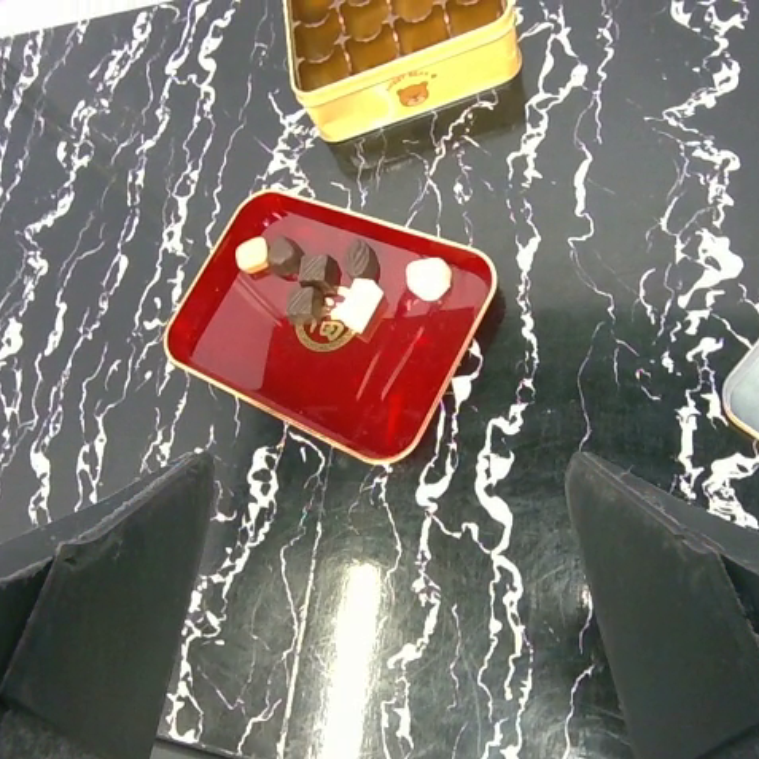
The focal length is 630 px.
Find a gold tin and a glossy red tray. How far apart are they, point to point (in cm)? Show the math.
Gold tin: at (385, 88), depth ~ 49.5 cm
Glossy red tray: at (365, 393), depth ~ 45.1 cm
Offset across the image ~ 24.4 cm
Depth offset = 49.5 - 45.1 = 4.4 cm
Distance = sqrt(offset across the image**2 + depth offset**2) = sqrt(24.4**2 + 4.4**2) = 24.8 cm
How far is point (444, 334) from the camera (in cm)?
44.7
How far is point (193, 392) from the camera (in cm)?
50.3
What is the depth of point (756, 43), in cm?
44.9
